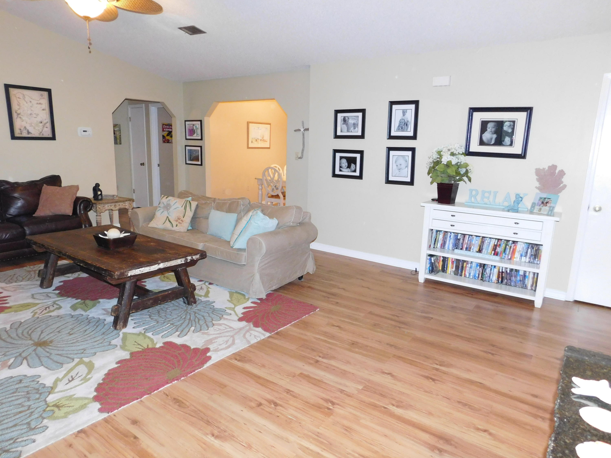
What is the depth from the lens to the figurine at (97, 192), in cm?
597.6
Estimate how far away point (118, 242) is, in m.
3.669
